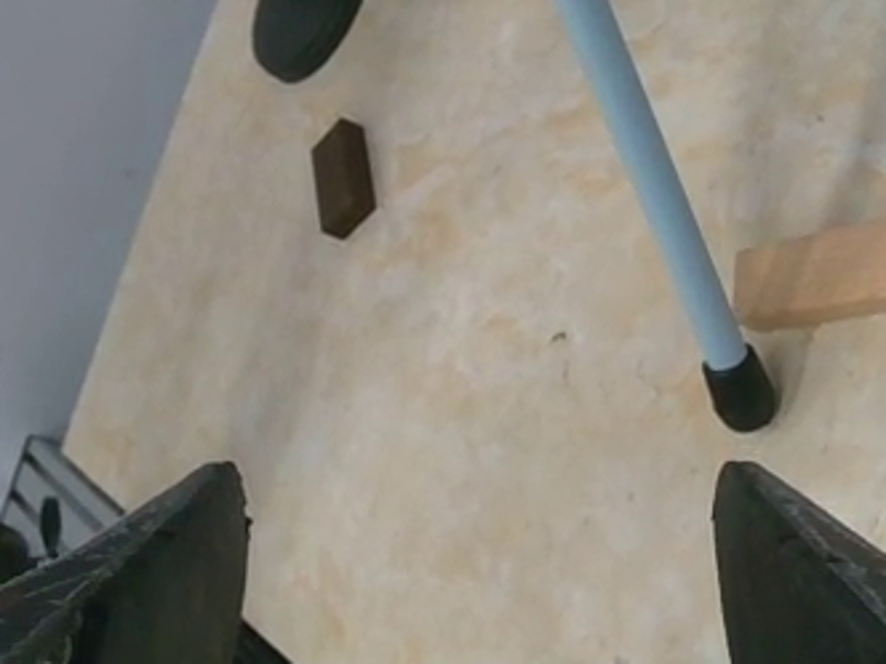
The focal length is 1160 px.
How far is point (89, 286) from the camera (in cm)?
86.5
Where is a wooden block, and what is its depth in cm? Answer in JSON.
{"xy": [873, 268], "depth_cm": 34.2}
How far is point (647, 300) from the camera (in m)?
0.426
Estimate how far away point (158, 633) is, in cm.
10.6
